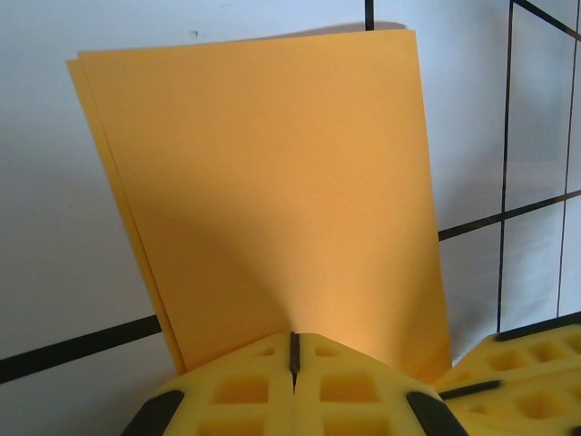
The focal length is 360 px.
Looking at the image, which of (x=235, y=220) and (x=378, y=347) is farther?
(x=378, y=347)

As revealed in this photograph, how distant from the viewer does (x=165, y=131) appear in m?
0.071

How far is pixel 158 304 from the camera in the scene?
0.074 meters

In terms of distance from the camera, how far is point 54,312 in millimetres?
62

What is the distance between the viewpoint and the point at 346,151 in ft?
0.336

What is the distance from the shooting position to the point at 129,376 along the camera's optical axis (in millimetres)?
71

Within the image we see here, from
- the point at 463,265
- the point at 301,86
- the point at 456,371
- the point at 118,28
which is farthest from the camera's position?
the point at 463,265

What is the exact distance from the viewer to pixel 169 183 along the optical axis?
72 millimetres

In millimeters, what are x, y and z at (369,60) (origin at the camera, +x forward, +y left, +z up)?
(105, -24, 47)

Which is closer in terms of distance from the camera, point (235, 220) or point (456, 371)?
point (235, 220)

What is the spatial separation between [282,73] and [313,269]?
0.168 ft

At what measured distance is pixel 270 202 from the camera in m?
0.088

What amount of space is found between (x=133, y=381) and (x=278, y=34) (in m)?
0.083

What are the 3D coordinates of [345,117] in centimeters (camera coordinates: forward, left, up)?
(10.1, -1.6, 2.9)

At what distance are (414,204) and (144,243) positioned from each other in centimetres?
9.2

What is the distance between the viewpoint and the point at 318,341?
0.085m

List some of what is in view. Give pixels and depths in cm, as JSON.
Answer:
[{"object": "paper", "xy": [272, 181], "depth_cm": 8.8}]

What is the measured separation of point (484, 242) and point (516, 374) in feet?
0.235
